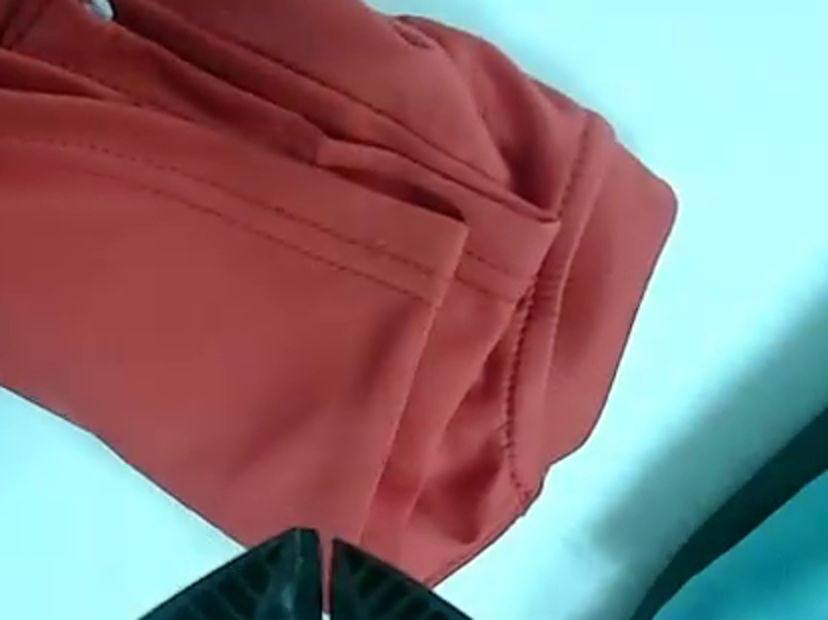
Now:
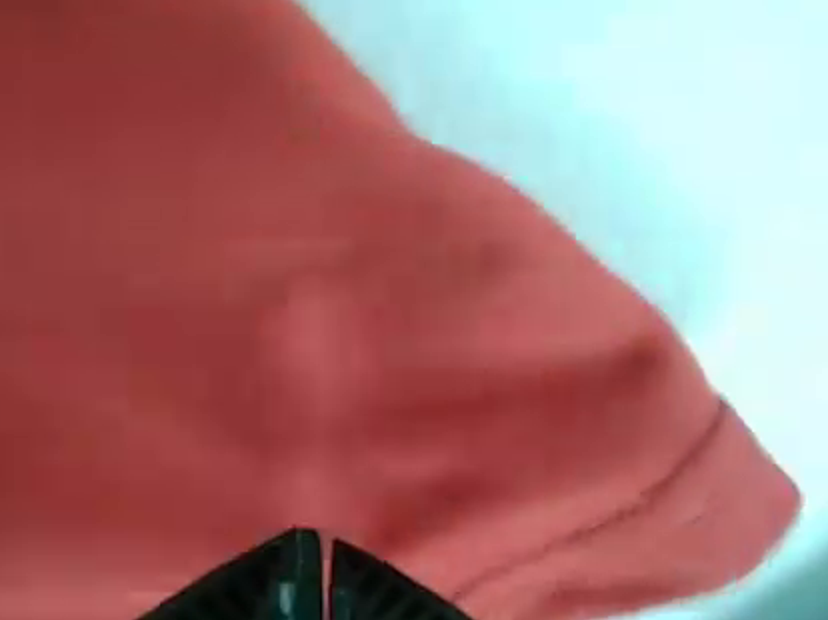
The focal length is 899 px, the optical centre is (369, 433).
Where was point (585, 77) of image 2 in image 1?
out of view
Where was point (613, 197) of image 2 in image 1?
[587, 46]
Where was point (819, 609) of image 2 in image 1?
[789, 395]
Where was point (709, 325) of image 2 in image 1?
[671, 147]
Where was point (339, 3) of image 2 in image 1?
out of view
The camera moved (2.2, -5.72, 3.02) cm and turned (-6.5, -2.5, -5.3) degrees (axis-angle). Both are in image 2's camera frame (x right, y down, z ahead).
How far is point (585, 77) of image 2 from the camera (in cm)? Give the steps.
Same point in image 1: out of view, so can't triangulate
Estimated depth ~ 13.5 cm
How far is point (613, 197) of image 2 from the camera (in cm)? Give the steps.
Same point in image 1: (587, 46)
Lens distortion: small
Without the rotation = (587, 46) rotated by (6.5, 2.5, 5.3) degrees = (685, -62)
Shift in y = -62 - 197 = -259 px
Pixels from centre = -62 - 433 = -495 px
Depth = (focal length * move down - pixels from centre * move ahead) / shift = (899 * (-5.72) - (-495) * 3.02) / (-259) = (-5142.28 - (-1494.9)) / (-259) = -3647.38 / (-259) = 14.1 cm
